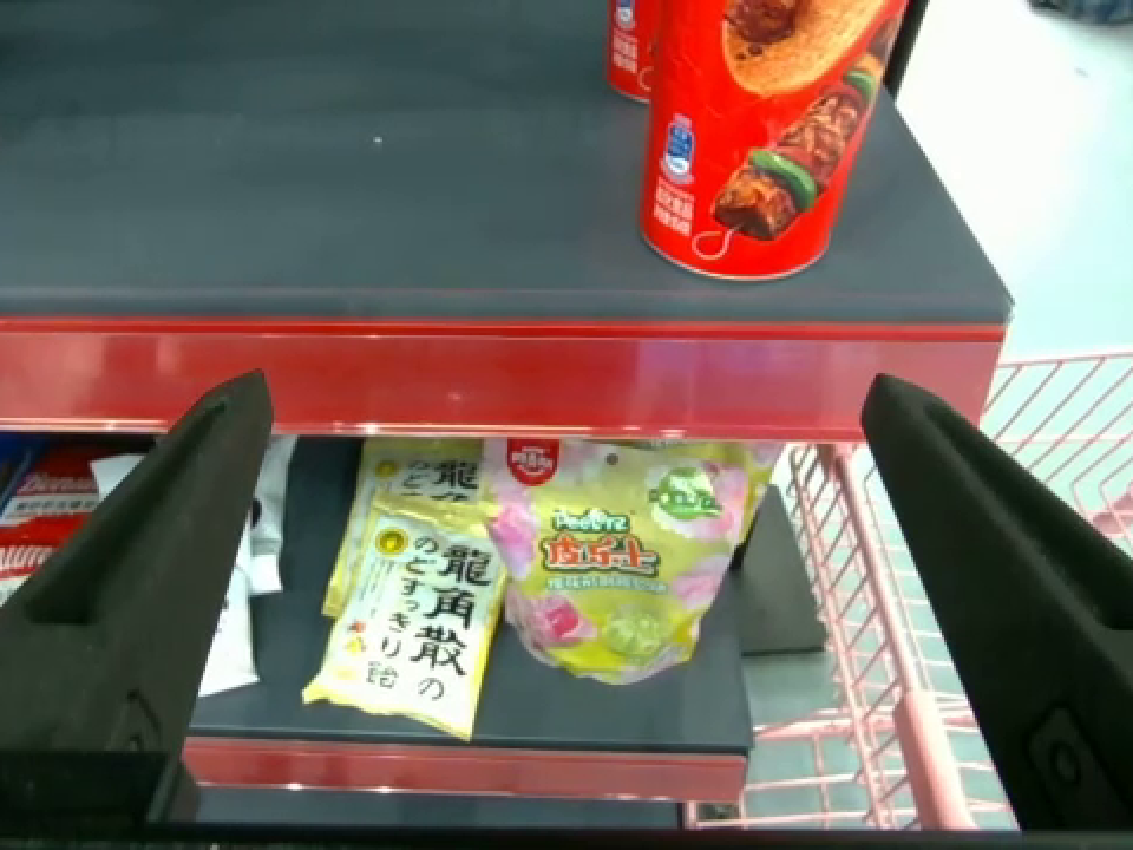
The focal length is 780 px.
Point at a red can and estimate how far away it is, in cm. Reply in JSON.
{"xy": [768, 131], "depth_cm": 21.5}
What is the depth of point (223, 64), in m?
0.391
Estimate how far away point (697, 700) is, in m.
0.585
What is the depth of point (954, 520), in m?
0.100
